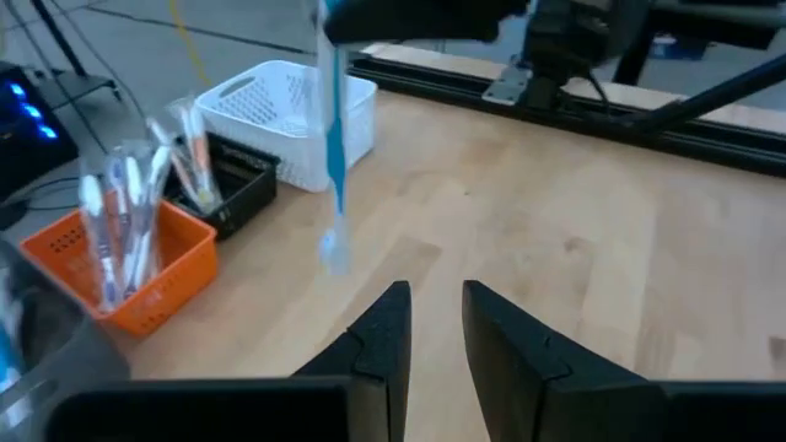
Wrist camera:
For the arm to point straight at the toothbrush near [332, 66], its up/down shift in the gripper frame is 6.1cm up.
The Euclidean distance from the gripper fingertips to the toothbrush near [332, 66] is 12.4cm.
